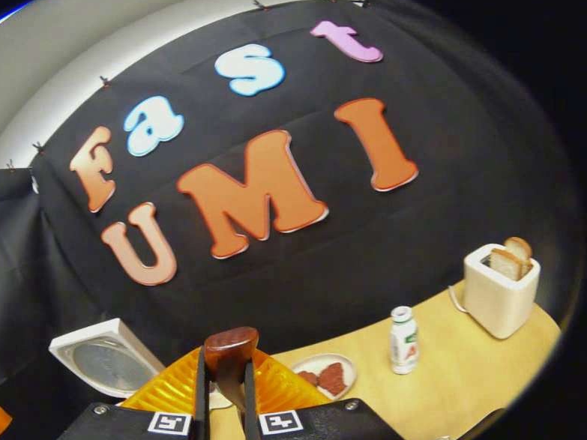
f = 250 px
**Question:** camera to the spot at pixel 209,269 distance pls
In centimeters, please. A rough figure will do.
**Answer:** 74cm

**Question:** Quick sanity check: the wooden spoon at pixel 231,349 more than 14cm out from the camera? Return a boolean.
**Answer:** false

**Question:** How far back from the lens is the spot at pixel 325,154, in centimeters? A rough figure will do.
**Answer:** 68cm

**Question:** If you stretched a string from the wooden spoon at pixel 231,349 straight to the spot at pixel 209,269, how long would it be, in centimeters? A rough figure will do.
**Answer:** 69cm

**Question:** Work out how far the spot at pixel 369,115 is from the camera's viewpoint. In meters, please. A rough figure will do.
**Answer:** 0.66m

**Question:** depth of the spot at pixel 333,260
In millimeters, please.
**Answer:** 714mm

